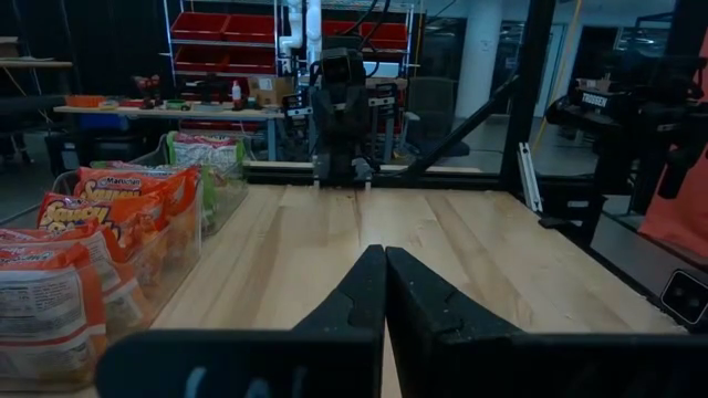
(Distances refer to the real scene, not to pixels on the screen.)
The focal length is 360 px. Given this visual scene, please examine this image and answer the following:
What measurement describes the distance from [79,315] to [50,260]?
46 millimetres

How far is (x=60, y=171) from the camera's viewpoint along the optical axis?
8.834 ft

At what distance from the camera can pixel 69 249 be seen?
0.856 feet

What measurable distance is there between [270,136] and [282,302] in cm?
292.7

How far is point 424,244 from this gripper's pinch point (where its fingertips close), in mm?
434

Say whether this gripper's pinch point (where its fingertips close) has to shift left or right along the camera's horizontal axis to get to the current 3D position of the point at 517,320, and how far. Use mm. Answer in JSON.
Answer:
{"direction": "right", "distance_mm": 161}

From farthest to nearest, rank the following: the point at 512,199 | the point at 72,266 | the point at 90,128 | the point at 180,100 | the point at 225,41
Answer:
the point at 225,41
the point at 180,100
the point at 90,128
the point at 512,199
the point at 72,266

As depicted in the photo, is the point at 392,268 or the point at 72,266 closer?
the point at 392,268

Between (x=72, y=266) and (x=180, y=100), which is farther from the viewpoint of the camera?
(x=180, y=100)

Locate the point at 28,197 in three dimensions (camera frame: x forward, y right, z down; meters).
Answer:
(2.758, -2.554, -0.039)

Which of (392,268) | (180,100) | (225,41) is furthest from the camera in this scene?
(225,41)

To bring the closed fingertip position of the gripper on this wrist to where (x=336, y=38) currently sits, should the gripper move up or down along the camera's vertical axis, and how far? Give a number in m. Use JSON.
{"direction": "up", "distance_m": 0.298}

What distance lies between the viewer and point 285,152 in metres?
3.421

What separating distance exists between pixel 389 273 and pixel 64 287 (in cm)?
26.8

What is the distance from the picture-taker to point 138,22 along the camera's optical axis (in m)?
3.844

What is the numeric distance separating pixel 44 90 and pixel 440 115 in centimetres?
392.5

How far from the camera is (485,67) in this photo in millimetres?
5005

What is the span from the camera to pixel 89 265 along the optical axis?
0.865 ft

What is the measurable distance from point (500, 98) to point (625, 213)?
320.5 cm

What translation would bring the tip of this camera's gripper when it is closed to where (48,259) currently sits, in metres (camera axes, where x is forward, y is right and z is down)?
(0.136, -0.224, 0.020)

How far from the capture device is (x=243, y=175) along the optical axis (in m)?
0.693

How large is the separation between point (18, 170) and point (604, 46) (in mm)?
6798

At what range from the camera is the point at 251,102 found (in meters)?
3.169

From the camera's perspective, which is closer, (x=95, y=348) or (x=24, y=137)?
(x=95, y=348)

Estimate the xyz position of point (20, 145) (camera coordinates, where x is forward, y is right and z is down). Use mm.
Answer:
(3501, -3316, -563)

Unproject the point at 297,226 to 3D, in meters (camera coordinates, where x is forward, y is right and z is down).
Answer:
(0.576, -0.095, 0.038)

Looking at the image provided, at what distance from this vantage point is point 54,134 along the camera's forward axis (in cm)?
270.5
